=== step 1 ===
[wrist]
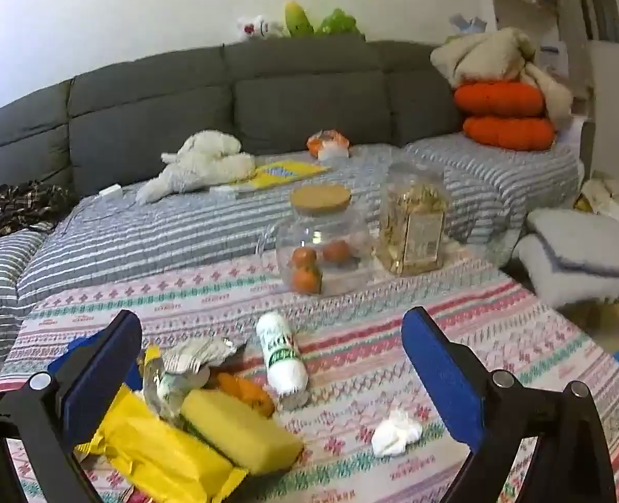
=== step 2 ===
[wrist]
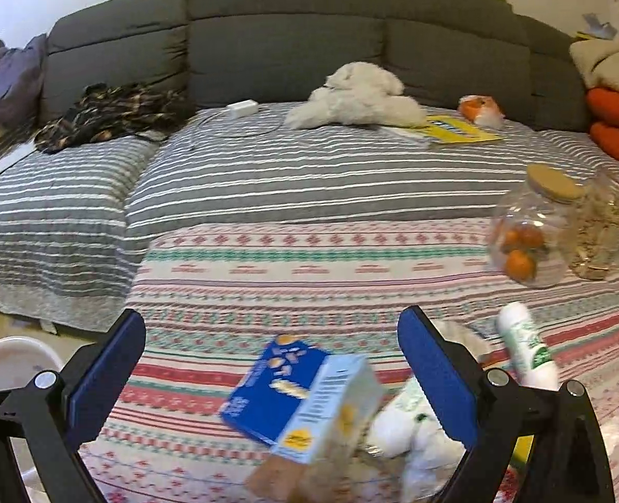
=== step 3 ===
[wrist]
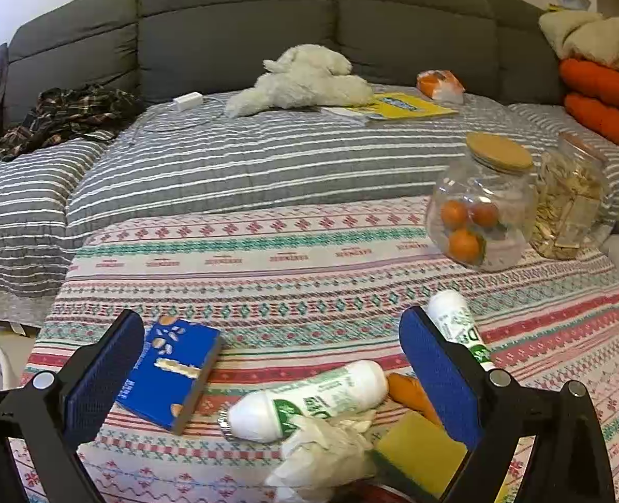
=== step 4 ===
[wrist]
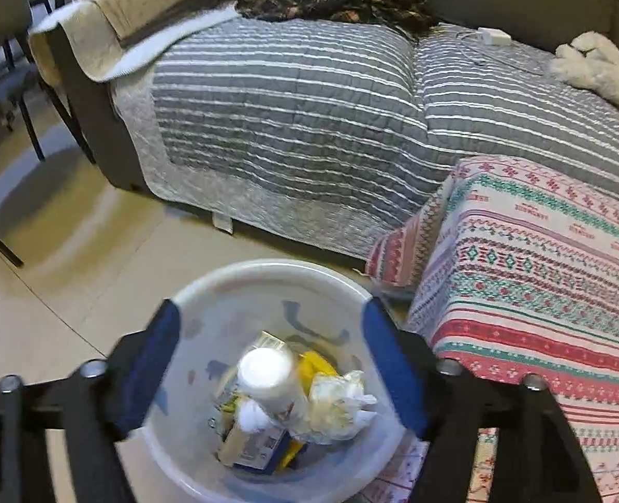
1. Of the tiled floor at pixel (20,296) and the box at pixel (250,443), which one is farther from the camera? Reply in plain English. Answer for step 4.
The tiled floor lies farther out.
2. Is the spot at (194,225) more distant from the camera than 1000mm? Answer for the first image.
no
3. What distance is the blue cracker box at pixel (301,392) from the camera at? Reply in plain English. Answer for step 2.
Maybe 229mm.
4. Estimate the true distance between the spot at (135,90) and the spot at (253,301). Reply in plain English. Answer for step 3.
Estimated: 781mm.
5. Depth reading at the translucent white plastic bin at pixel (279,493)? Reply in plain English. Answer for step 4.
Looks like 188mm.
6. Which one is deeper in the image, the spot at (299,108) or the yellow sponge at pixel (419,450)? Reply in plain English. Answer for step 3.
the spot at (299,108)
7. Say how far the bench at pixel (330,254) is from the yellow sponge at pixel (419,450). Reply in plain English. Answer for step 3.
I get 240mm.
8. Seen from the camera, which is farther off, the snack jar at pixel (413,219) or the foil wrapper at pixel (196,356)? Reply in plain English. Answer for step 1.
The farther one is the snack jar.
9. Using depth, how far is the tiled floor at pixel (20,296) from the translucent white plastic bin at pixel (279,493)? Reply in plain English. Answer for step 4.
The distance is about 808mm.
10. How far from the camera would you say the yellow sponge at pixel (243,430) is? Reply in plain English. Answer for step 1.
I'd estimate 198mm.
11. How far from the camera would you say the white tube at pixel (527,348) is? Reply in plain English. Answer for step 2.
The white tube at pixel (527,348) sits about 238mm away.
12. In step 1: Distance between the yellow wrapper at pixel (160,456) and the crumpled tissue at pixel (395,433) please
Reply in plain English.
182mm or so.
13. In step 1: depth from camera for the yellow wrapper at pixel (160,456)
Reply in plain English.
Approximately 169mm.
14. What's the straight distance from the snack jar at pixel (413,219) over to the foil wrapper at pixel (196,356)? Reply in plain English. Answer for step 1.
About 325mm apart.
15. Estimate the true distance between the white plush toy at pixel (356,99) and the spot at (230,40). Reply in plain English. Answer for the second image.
I'd say 464mm.
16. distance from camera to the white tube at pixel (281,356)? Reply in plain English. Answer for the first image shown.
It's 297mm away.
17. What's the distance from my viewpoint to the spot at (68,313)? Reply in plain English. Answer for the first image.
It's 380mm away.
